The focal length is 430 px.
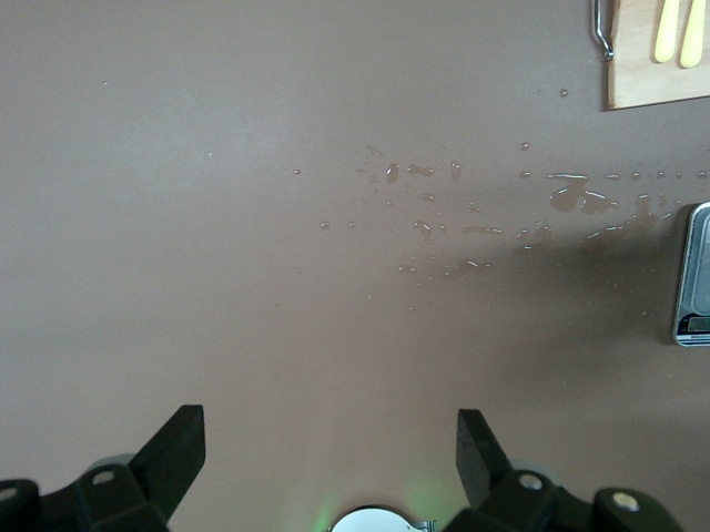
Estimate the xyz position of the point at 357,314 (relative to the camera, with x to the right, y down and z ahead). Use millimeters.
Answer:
(-1, 63, 623)

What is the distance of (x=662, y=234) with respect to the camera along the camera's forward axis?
586 mm

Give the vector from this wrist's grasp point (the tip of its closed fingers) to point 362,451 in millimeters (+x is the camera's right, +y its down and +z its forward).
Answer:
(16, 226, 518)

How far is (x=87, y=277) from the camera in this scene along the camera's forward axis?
2.016 ft

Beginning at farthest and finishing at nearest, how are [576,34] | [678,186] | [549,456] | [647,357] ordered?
1. [549,456]
2. [647,357]
3. [678,186]
4. [576,34]

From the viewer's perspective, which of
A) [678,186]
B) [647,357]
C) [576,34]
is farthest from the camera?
[647,357]

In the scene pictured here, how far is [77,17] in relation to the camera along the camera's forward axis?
52.7cm

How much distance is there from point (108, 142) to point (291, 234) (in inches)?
10.60

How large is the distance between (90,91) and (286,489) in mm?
652

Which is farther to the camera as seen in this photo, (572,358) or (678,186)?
(572,358)

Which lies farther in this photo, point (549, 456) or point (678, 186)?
point (549, 456)

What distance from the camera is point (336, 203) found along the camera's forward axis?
58.3cm

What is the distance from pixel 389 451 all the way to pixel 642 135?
0.58 m

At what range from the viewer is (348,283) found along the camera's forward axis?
0.61m

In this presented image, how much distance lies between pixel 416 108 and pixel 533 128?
0.503ft

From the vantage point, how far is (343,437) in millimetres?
676

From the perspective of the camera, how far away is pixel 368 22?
1.723 ft

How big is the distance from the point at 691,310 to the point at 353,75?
54.8 cm

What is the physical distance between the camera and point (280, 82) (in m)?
0.54

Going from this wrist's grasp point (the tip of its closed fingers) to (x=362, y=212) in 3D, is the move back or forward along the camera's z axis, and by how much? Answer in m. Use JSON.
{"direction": "forward", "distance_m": 0.421}

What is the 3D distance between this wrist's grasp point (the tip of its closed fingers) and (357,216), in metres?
0.44

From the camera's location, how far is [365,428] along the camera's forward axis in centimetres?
67.1

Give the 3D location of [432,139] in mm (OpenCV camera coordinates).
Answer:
(96, -172, 559)

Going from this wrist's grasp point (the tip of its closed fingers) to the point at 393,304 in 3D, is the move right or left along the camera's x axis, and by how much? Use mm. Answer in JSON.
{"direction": "right", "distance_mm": 60}

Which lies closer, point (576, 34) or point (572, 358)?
point (576, 34)

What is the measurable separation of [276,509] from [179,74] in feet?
2.22

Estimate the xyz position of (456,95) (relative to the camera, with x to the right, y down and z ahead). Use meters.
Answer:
(0.125, -0.223, 0.545)
